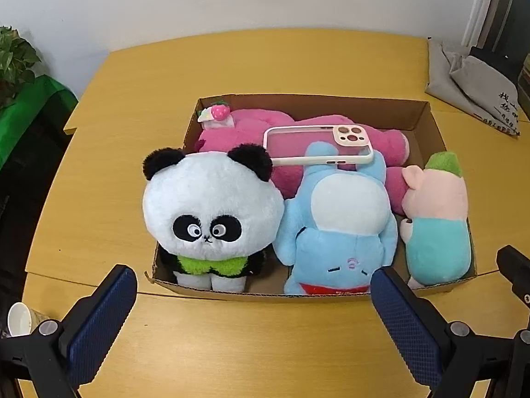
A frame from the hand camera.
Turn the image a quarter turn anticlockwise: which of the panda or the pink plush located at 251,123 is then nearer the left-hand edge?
the pink plush
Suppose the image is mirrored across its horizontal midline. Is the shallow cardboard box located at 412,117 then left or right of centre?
right
